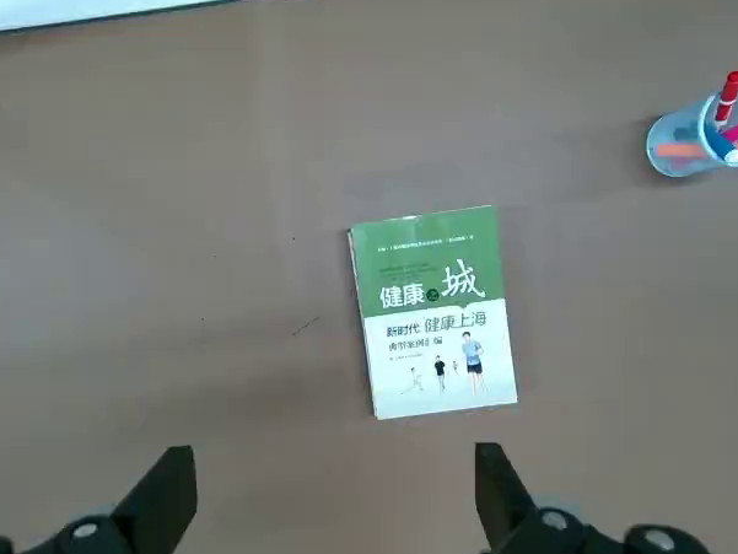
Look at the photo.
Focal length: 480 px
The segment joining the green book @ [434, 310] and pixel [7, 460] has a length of 583 millimetres.
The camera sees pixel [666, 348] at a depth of 627 millimetres.
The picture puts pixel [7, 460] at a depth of 608 millimetres.
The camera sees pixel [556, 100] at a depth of 610 millimetres.
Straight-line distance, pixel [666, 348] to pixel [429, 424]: 329 millimetres.
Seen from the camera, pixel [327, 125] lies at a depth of 603 millimetres.
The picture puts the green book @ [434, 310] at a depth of 574 millimetres.
